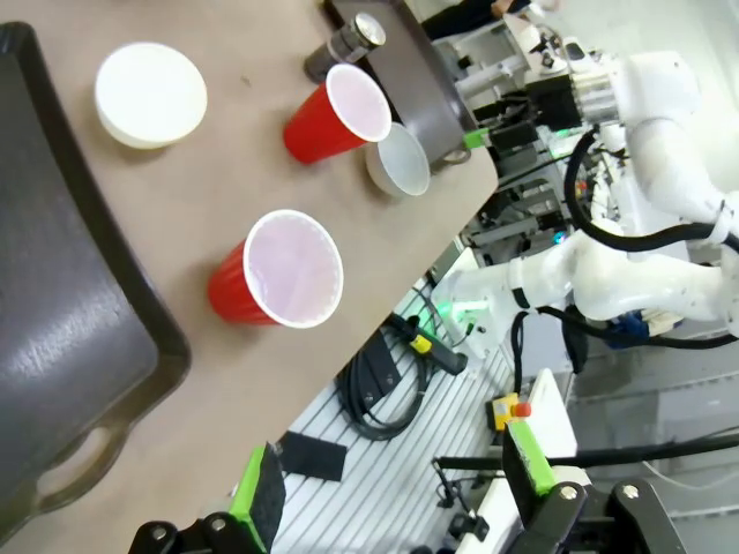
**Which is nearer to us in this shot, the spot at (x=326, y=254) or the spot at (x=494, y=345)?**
spot at (x=326, y=254)

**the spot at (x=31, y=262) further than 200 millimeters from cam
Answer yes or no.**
Yes.

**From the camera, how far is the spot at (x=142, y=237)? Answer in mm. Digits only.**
338

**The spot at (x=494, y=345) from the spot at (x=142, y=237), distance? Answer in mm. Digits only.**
775

